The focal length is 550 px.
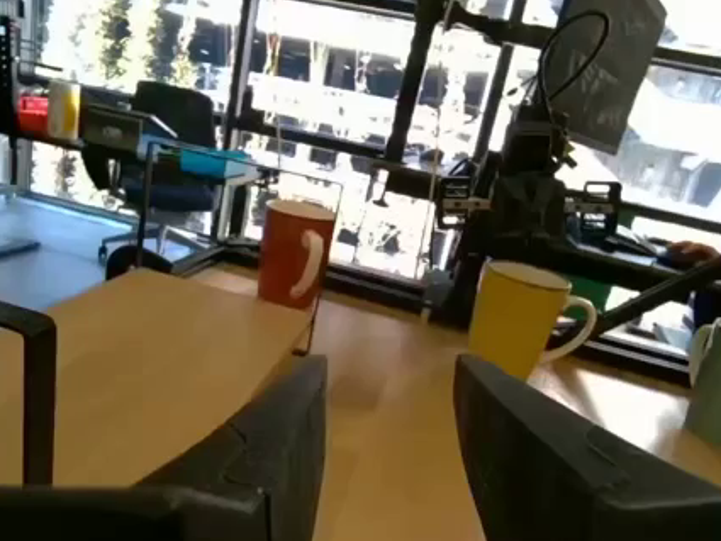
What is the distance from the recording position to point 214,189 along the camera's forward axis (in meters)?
2.598

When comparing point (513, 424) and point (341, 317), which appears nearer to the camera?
point (513, 424)

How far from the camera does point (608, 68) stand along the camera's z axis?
46.80 inches

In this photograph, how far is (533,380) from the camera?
0.646 m

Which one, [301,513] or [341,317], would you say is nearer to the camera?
[301,513]

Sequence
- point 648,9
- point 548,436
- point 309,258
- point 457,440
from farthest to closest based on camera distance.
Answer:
point 648,9, point 309,258, point 457,440, point 548,436

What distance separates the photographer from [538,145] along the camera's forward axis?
59.4cm

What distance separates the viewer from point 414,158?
1.354 meters

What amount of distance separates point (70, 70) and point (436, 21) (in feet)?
9.577

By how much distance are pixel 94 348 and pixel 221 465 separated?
391mm

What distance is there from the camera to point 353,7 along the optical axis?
3.080 m

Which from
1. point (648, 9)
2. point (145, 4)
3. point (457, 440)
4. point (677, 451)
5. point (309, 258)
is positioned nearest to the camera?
point (457, 440)

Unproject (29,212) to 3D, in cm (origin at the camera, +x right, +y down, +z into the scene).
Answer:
(-210.0, -36.6, 338.2)

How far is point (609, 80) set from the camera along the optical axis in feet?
3.994

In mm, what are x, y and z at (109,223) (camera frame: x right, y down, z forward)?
(-1630, -307, 3491)

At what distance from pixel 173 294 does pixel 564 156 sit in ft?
1.430

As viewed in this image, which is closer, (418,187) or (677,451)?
(677,451)

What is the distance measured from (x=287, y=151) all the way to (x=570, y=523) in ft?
11.066

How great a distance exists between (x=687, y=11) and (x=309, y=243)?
312.8cm

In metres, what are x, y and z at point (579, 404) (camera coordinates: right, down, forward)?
(0.239, 0.147, 0.608)

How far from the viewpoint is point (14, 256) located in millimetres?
2683

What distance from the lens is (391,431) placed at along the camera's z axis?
47.1cm

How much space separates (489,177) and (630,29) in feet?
2.795
